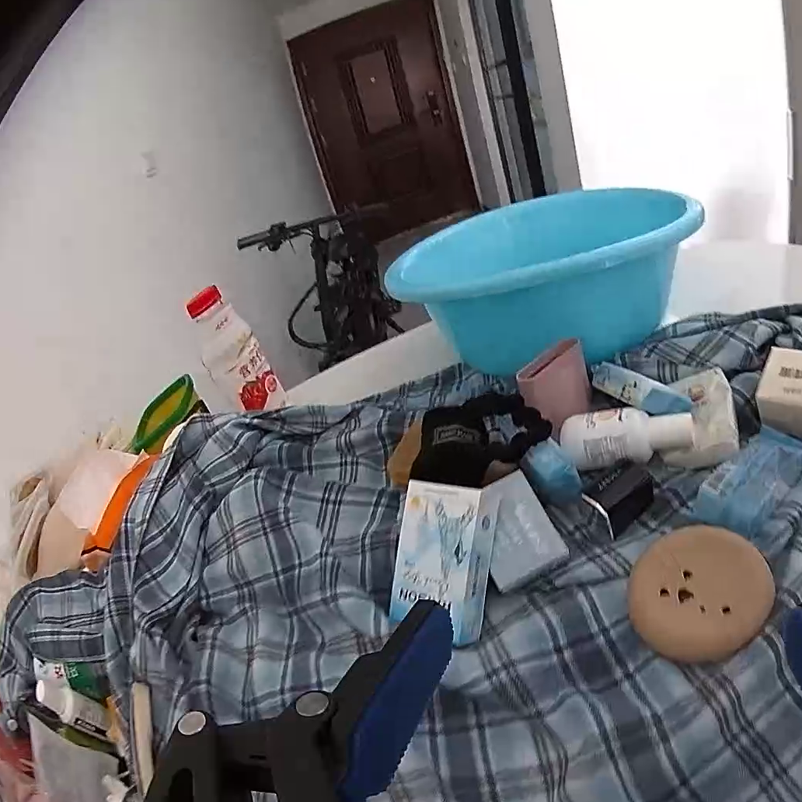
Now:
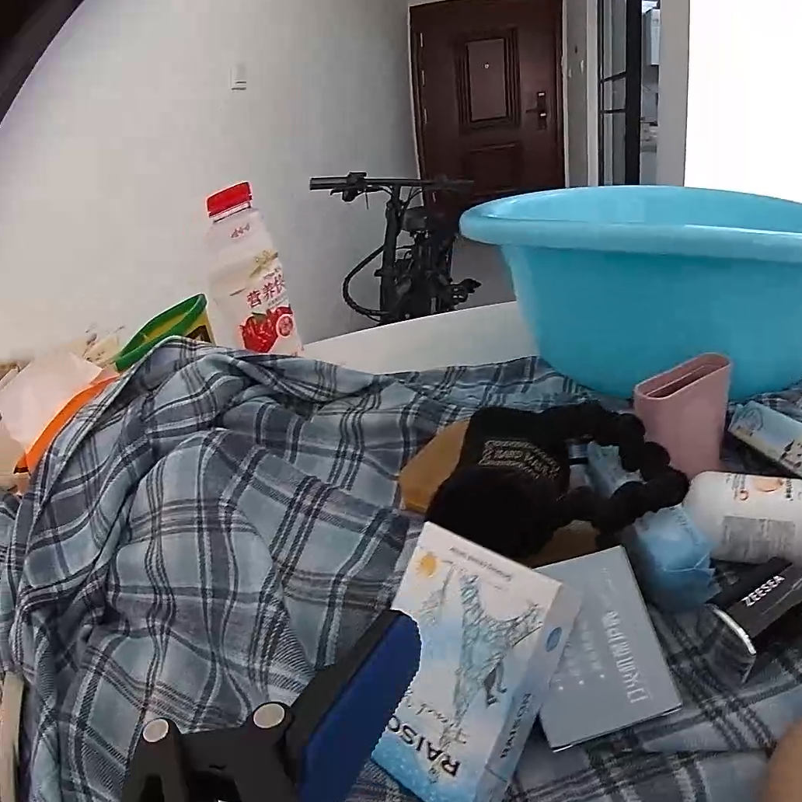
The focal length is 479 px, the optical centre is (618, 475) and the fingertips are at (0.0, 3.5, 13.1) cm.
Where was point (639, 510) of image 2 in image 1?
[527, 446]
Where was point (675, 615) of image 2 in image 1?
[566, 506]
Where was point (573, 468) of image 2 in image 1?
[491, 433]
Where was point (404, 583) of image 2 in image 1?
[403, 520]
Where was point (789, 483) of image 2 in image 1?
[621, 411]
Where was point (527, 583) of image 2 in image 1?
[466, 494]
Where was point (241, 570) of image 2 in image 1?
[302, 547]
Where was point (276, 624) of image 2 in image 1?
[334, 565]
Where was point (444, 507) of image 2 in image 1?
[418, 471]
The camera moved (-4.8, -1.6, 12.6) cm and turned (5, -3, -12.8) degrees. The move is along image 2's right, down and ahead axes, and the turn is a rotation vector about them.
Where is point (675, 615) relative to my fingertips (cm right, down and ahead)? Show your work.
In image 1: (566, 506)
Lens distortion: small
With the camera's turn undone = (566, 506) rotated by (-5, 3, 12.8) degrees = (580, 538)
Disparity in x = 580 - 675 = -95 px
Pixels from centre = 580 - 618 = -38 px
Depth = (focal length * move right - pixels from centre * move ahead) / disparity = (479 * (-4.8) - (-38) * 12.6) / (-95) = (-2299.2 - (-478.8)) / (-95) = -1820.4 / (-95) = 19.2 cm
Right of the camera ~ 2.4 cm
Down from the camera ~ 5.8 cm
From the fingertips = (right, down, depth) - fingertips = (2.4, 5.8, 19.2) - (0.0, 3.5, 13.1) = (2.4, 2.3, 6.1) cm
If I closed now, would that point be between the fingertips? no
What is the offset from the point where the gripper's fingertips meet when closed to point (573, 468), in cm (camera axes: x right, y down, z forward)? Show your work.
In image 1: (491, 433)
Lens distortion: too large to triangulate
Depth by eye ~ 21.0 cm
Right of the camera = (x - centre x) * depth / focal length = (573 - 618) * 21.0 / 479 = -2.0 cm
Down from the camera = (y - centre y) * depth / focal length = (468 - 475) * 21.0 / 479 = -0.3 cm
From the fingertips = (right, down, depth) - fingertips = (-2.0, -0.3, 21.0) - (0.0, 3.5, 13.1) = (-2.0, -3.8, 7.9) cm
If I closed now, would that point be between the fingertips? no
